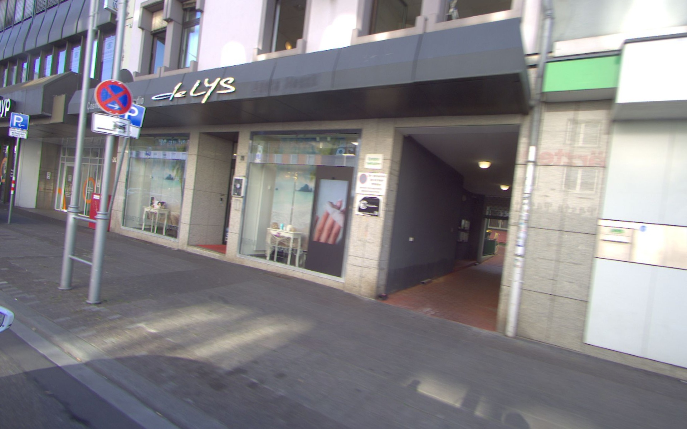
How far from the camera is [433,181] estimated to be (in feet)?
27.8

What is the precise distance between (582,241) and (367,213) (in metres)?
3.28

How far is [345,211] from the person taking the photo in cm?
669

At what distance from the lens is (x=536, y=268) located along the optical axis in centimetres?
501

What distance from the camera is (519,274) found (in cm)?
504

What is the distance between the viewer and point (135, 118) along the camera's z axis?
24.0 ft

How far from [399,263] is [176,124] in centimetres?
671

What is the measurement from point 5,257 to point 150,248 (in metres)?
2.80

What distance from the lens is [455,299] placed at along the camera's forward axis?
7186mm

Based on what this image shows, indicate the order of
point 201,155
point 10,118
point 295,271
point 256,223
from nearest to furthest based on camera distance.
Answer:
point 295,271 < point 256,223 < point 201,155 < point 10,118

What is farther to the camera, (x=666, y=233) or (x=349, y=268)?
(x=349, y=268)

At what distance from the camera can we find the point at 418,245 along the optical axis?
26.4 feet

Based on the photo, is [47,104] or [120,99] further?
[47,104]

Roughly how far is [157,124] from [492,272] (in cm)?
1175

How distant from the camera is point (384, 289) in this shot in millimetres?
6560

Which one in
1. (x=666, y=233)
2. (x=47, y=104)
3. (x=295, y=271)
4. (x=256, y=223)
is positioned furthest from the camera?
(x=47, y=104)

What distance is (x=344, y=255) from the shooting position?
6599 millimetres

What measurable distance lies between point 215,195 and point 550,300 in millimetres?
8164

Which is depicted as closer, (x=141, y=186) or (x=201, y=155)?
(x=201, y=155)

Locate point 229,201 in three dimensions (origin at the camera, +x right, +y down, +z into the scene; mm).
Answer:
(-3287, -627, 10013)

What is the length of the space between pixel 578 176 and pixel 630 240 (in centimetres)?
100

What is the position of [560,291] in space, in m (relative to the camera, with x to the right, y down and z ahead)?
(2.96, 0.90, 4.85)

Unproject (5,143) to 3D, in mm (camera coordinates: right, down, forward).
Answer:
(-16401, -3726, 17042)
